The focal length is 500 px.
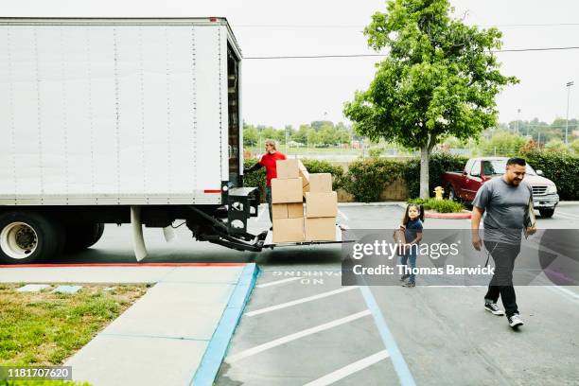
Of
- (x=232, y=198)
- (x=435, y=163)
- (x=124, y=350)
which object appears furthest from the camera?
(x=435, y=163)

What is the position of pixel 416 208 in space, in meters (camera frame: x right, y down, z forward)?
(1.89, 0.23, 7.37)

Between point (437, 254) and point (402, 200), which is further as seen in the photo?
point (402, 200)

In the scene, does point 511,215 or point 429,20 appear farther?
point 429,20

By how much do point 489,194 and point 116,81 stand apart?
20.3ft

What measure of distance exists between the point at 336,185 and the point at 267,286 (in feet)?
48.9

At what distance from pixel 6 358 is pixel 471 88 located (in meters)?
18.1

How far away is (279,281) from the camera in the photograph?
7.98 metres

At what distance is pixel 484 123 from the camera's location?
62.8 ft

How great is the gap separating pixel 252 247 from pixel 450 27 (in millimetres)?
14360

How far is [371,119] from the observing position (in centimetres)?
1942

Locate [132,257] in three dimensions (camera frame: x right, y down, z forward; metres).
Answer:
(-3.20, 1.33, 10.16)

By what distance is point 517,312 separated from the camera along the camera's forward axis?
5727mm

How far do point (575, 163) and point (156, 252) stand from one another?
1970cm

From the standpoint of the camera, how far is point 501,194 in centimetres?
581

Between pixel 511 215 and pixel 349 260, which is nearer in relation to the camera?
pixel 511 215

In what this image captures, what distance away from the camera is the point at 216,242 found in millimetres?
9328

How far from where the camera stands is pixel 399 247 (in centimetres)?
753

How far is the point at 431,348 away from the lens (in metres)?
5.13

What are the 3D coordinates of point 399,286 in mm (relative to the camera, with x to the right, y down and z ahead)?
(1700, 1437, 7664)

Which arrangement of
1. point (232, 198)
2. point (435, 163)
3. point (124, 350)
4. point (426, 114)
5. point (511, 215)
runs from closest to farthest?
1. point (124, 350)
2. point (511, 215)
3. point (232, 198)
4. point (426, 114)
5. point (435, 163)

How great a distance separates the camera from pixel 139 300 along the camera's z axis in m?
6.56

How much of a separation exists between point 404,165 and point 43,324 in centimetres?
1889
